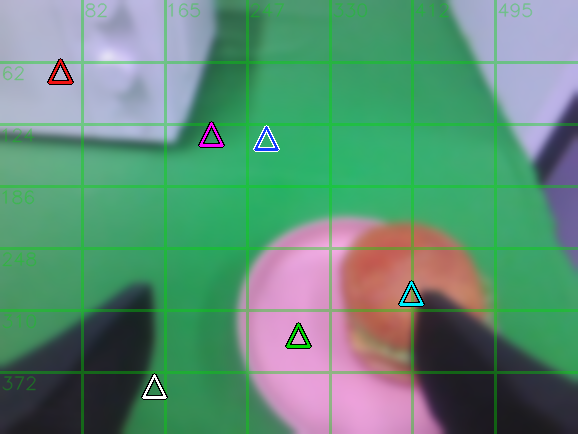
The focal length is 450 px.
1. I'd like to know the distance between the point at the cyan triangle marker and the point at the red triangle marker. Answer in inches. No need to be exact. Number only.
16
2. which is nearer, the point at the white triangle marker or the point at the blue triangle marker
point at the white triangle marker
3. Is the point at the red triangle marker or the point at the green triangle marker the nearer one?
point at the green triangle marker
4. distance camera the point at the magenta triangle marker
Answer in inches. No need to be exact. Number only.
22
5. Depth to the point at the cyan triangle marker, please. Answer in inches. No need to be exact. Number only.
12
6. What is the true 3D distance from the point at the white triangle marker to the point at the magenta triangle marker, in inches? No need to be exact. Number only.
12
